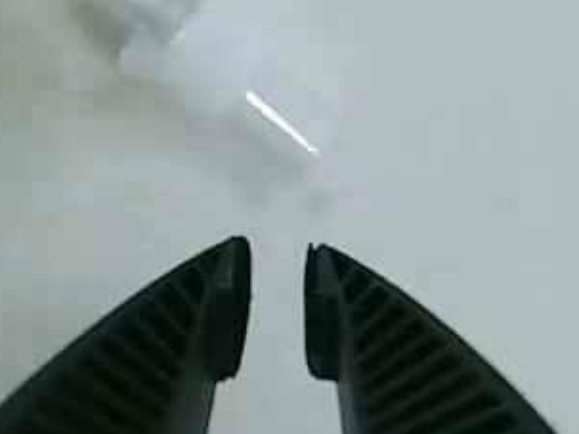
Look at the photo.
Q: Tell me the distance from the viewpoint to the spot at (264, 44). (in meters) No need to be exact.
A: approximately 0.20 meters
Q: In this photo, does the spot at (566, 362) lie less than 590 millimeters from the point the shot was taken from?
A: yes
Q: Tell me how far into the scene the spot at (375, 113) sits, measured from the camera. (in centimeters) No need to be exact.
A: approximately 21 centimeters
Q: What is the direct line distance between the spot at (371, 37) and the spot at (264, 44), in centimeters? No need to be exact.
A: approximately 3 centimeters
